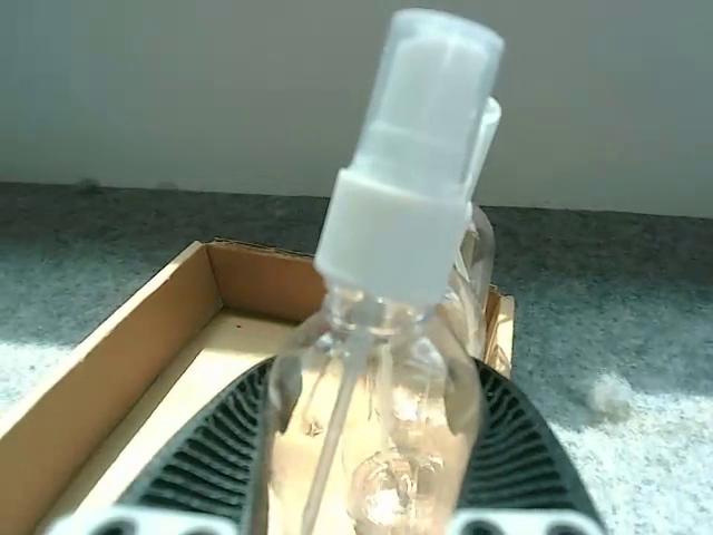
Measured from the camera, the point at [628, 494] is 18.6 centimetres away.
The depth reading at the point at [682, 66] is 30.4 centimetres.
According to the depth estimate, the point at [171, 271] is 22.8 centimetres from the camera.
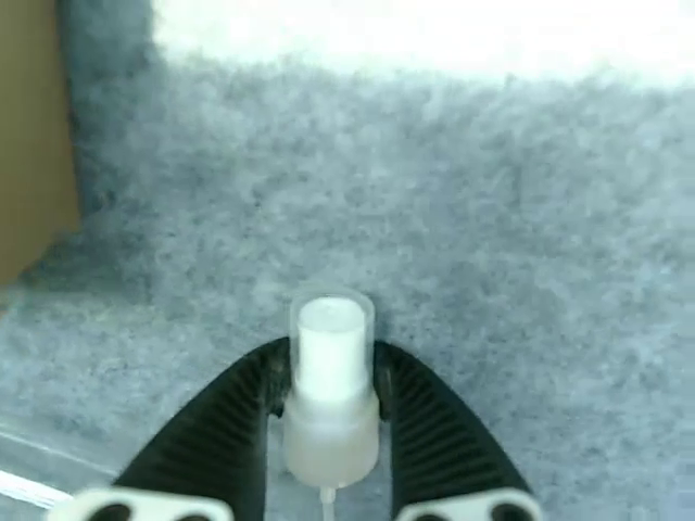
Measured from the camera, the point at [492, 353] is 12.0 centimetres away.
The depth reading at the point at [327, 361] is 10.3 centimetres.
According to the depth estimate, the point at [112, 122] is 9.7 centimetres from the camera.
